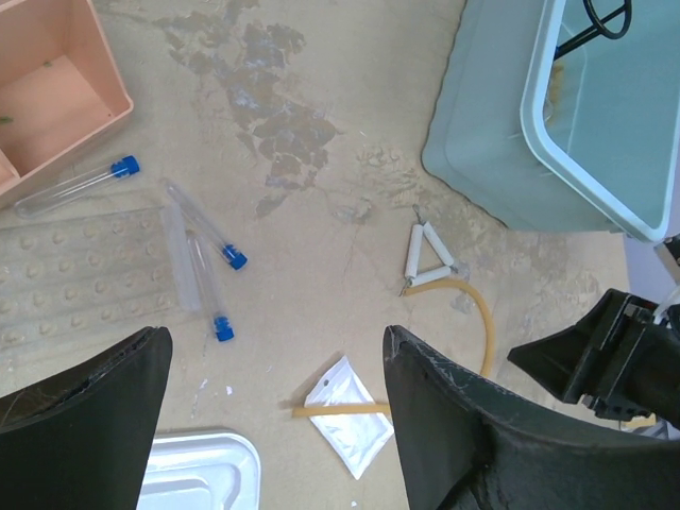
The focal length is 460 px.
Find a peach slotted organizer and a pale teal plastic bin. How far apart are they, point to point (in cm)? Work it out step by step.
Peach slotted organizer: at (43, 103), depth ≈ 30.2 cm
Pale teal plastic bin: at (562, 162), depth ≈ 34.1 cm
Offset across the image ≈ 37.1 cm
Depth offset = 34.1 - 30.2 = 3.9 cm
Distance = sqrt(offset across the image^2 + depth offset^2) = sqrt(37.1^2 + 3.9^2) = 37.3 cm
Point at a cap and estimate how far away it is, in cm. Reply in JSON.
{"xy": [124, 167], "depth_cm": 31.8}
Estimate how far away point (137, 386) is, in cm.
11.6
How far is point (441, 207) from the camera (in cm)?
48.1
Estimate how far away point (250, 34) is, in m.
0.383
